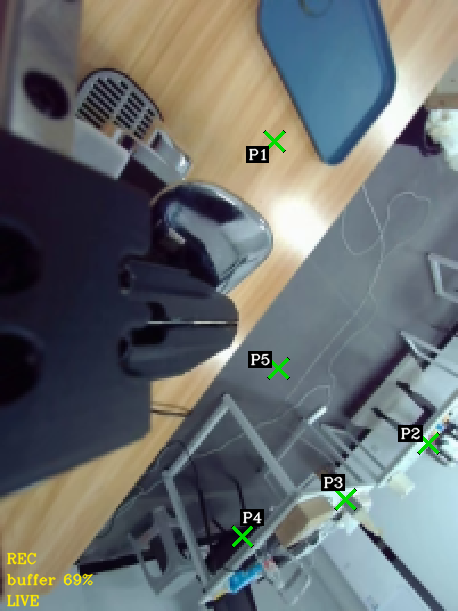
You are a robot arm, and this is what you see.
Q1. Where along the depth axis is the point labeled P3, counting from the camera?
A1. The point labeled P3 has a depth from the camera of 1.95 metres.

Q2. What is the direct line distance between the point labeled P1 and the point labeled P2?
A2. In the real scene, the point labeled P1 and the point labeled P2 are separated by 3.66 metres, point to point.

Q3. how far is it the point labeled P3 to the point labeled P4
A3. The Euclidean distance from the point labeled P3 to the point labeled P4 measures 1.02 metres.

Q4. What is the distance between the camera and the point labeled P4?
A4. The point labeled P4 appears at a camera distance of 2.42 metres.

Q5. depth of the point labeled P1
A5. Looking through the camera, the point labeled P1 is about 0.38 metres away.

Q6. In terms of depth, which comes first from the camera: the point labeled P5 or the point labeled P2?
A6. Between the point labeled P5 and the point labeled P2, the one more in the foreground is the point labeled P5.

